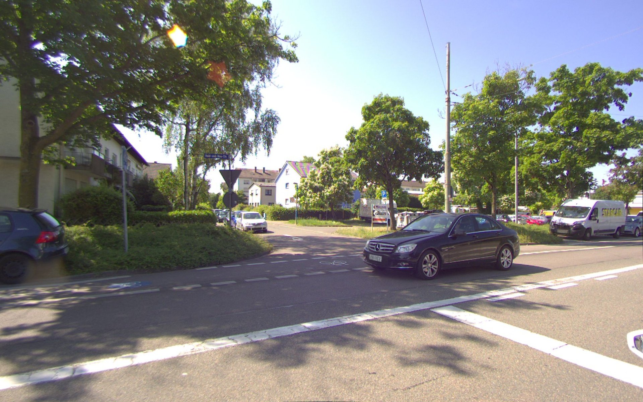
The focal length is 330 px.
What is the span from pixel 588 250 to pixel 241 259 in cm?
1310

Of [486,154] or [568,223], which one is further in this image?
[568,223]

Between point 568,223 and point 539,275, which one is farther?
point 568,223

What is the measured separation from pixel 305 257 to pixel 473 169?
12702mm

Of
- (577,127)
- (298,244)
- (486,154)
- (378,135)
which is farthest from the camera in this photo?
(577,127)

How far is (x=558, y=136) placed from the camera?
25194 millimetres

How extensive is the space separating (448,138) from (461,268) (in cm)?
1237

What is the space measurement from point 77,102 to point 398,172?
21.4 m

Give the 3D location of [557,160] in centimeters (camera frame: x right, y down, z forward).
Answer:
(1680, -296, 2375)

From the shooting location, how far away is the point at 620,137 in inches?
830

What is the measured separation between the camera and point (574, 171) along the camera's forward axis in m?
24.0

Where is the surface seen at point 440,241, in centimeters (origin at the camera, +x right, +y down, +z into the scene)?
(262, 82, 743)

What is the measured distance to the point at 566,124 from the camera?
2485cm

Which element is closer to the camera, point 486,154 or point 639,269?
point 639,269

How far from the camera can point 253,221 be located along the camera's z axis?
2301cm

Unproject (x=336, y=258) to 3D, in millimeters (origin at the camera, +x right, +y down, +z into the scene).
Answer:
(391, 1609, 10087)

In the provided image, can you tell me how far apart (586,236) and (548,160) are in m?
7.02

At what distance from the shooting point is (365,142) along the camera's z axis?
80.5 feet

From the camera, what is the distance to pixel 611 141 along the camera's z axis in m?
23.7

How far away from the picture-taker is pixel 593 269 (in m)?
8.42

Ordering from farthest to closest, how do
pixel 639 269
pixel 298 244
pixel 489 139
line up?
1. pixel 489 139
2. pixel 298 244
3. pixel 639 269

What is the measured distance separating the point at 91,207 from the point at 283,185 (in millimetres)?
49208

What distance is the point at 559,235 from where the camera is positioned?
62.5 ft
